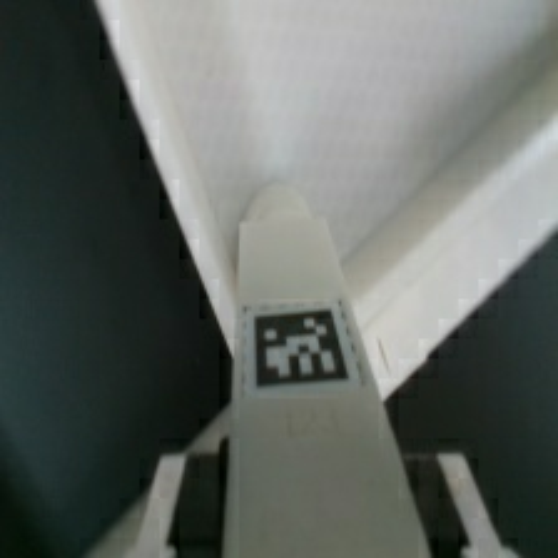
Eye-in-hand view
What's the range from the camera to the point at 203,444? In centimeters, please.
18.0 cm, roughly.
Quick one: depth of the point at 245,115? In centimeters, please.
It's about 16.2 cm away.
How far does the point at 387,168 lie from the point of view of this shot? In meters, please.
0.174 m or so.
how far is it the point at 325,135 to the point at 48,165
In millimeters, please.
112 mm or so.
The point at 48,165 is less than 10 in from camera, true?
Yes
